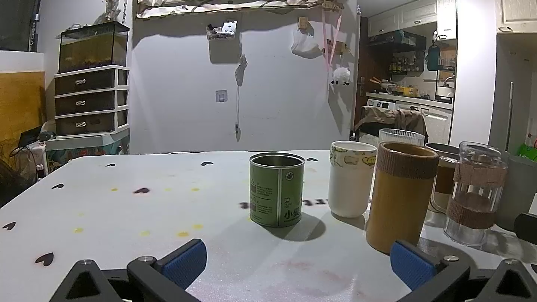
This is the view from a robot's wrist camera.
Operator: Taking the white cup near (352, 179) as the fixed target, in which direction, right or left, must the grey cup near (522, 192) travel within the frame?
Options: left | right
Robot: left
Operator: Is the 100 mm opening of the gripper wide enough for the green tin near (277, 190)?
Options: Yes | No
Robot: Yes
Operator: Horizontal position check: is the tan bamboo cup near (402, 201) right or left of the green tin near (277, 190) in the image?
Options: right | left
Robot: right
